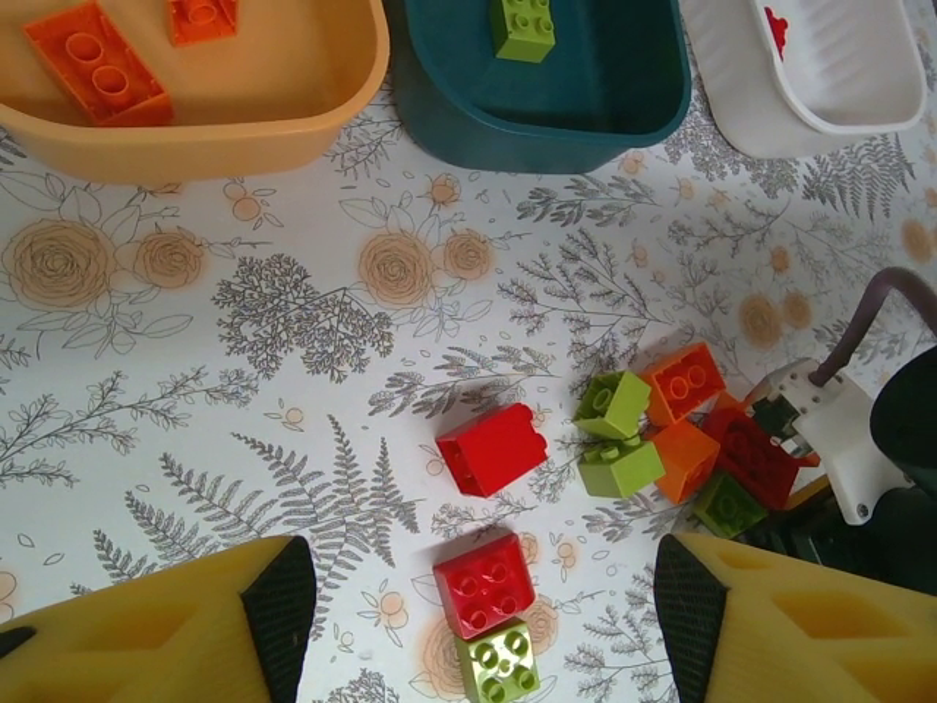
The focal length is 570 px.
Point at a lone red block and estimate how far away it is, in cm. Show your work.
Pixel: (492, 447)
Opposite edges: (452, 472), (535, 430)
Size in the image = sqrt((535 - 452)**2 + (472 - 430)**2) = 93 px
Actual size ~ 4.7 cm
Distance from the camera = focal length * actual size / size in the image = 570 * 4.7 / 93 = 28.8 cm
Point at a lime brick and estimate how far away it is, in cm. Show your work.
Pixel: (498, 662)
Opposite edges: (462, 671), (533, 656)
Size in the image = sqrt((533 - 462)**2 + (671 - 656)**2) = 73 px
Actual size ~ 3.5 cm
Distance from the camera = focal length * actual size / size in the image = 570 * 3.5 / 73 = 27.3 cm
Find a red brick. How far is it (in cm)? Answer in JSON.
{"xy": [488, 582], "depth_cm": 26.9}
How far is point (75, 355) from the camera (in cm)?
23.6
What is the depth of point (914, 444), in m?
0.189
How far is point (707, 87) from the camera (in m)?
0.404
